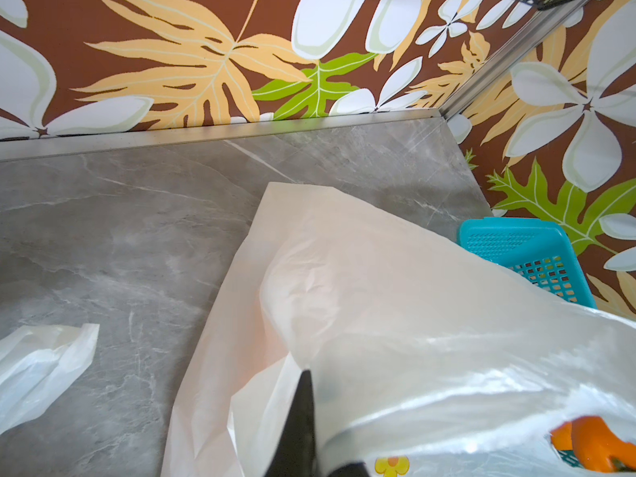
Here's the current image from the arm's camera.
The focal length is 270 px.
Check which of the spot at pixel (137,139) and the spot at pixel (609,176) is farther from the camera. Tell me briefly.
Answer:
The farther one is the spot at pixel (609,176).
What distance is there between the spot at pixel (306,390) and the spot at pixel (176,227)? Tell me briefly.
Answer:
approx 27.8 cm
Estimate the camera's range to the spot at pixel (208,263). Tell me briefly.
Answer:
30.8 cm or so.
